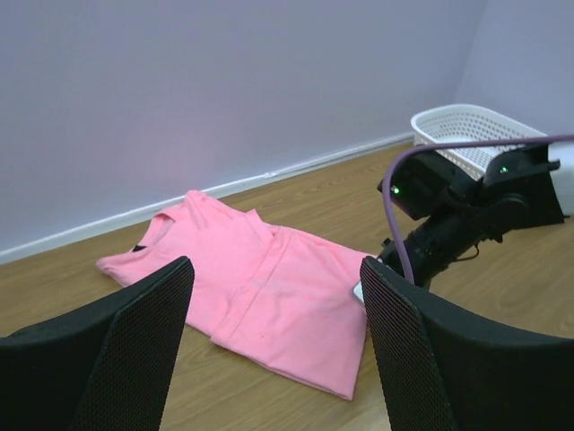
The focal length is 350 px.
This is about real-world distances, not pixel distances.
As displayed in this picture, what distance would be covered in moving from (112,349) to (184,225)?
575 millimetres

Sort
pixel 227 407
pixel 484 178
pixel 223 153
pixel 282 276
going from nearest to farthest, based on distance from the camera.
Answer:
pixel 484 178
pixel 227 407
pixel 282 276
pixel 223 153

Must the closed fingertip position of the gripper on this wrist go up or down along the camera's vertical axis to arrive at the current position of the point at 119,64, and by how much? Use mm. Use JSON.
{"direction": "up", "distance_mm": 253}

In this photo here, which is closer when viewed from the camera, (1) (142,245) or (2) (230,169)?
(1) (142,245)

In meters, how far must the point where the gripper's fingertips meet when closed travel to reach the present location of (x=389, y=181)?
0.26

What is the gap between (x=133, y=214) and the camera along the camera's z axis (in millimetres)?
672

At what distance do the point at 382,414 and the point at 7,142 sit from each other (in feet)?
2.11

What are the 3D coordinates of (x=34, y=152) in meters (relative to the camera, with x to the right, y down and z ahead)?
(-0.398, -0.106, 0.541)

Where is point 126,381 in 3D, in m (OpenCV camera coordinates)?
(-0.042, 0.042, 0.090)

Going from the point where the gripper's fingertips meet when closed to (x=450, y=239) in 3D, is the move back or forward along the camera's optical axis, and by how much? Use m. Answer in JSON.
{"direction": "forward", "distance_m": 0.220}

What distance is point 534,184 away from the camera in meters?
0.30

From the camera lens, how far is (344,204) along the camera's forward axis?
703 millimetres

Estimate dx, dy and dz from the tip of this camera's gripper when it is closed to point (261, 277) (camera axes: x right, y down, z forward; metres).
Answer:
(-0.039, 0.074, 0.412)

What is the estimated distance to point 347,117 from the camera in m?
0.81

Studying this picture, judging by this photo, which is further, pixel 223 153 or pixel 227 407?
pixel 223 153

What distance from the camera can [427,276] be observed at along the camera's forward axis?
15.74 inches

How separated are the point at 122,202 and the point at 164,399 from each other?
61.8 centimetres

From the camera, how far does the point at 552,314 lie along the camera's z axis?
51.8 centimetres

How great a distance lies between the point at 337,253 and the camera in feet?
1.97

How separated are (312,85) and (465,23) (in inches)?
16.28

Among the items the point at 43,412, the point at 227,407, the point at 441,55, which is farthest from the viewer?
the point at 441,55

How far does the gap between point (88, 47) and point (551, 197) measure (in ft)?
1.95

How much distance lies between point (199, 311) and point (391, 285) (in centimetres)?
45.0

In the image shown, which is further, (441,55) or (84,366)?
(441,55)

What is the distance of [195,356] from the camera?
0.46 m

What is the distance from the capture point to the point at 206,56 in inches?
22.80

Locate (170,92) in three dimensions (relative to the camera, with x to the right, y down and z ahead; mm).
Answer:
(-200, -215, 586)
